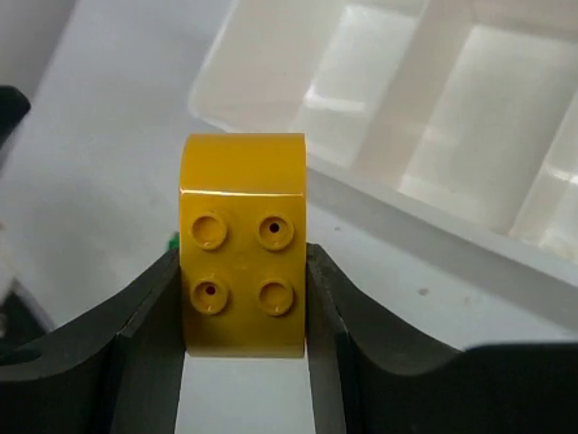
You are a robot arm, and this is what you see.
Question: Let me know whether the yellow-orange lego at (241, 180) exceeds 7 cm in width. Answer in JSON.
Answer: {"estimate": false}

Question: Estimate how far from the lens the white three-compartment tray at (473, 61) is. Use cm. Answer in JSON.
Answer: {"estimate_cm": 31.0}

Question: Need depth of the yellow-orange lego at (241, 180) from the camera. Use cm. Answer in JSON.
Answer: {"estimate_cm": 12.8}

